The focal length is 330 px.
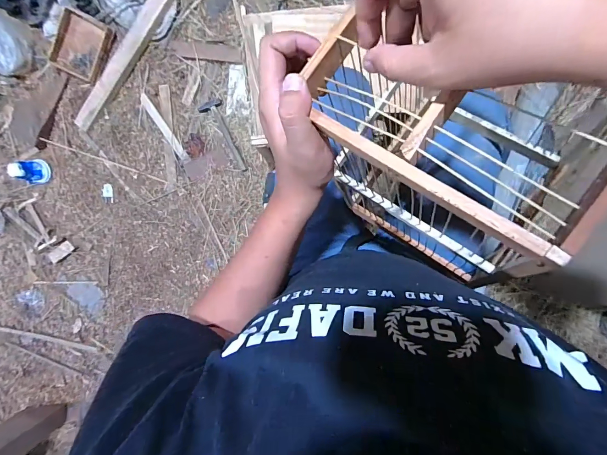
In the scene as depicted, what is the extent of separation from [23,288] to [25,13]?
772 mm

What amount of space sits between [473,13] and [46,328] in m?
1.27

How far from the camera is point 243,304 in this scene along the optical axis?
38.6 centimetres

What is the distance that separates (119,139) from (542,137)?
1.03 m

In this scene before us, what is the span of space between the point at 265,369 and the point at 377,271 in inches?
6.99

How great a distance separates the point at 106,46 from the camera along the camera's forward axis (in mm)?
948

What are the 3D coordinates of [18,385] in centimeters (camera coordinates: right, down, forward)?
(-86.4, 48.2, 99.6)

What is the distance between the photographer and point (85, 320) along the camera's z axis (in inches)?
39.33

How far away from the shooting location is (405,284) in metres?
0.30

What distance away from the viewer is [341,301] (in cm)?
26.0

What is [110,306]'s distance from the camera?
100.5 cm

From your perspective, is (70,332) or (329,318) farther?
(70,332)

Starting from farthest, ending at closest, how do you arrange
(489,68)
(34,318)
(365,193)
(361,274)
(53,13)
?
(34,318)
(53,13)
(365,193)
(361,274)
(489,68)

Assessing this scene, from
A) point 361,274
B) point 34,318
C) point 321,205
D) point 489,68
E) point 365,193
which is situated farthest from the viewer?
point 34,318

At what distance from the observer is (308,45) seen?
0.28 meters

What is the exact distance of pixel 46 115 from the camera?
97.4 centimetres

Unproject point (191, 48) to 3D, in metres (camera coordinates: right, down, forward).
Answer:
(-0.313, -0.500, 0.956)

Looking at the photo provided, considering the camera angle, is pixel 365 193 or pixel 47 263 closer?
pixel 365 193

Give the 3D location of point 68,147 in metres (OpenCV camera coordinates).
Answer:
(-0.683, -0.229, 0.984)

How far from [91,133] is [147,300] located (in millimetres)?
517

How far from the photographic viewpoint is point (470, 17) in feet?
0.55

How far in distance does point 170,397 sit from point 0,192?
1.18m
